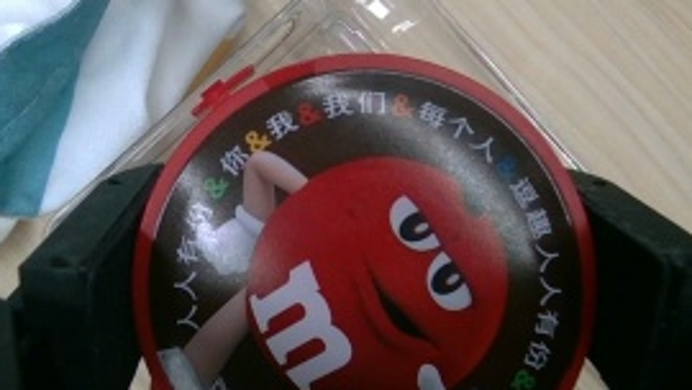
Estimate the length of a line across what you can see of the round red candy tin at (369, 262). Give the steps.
Physical span: about 6.2 cm
Endpoints: (137, 262), (590, 262)
Apparent span = 590 - 137 = 453 px
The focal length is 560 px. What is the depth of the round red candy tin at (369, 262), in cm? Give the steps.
Depth = focal length * physical span / apparent span = 560 * 6.2 / 453 = 7.7 cm
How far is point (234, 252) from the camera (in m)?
0.075
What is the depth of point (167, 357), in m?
0.075
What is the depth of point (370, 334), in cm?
7.5
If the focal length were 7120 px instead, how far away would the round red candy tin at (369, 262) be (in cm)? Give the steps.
Depth = focal length * physical span / apparent span = 7120 * 6.2 / 453 = 97.4 cm
